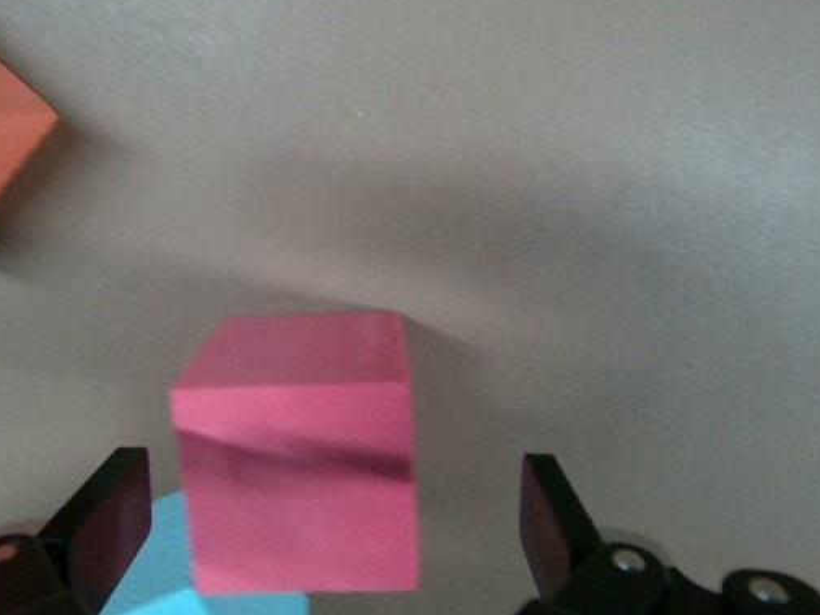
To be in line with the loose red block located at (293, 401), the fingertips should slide 1.0 cm to the left.
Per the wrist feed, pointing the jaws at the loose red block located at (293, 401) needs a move up.
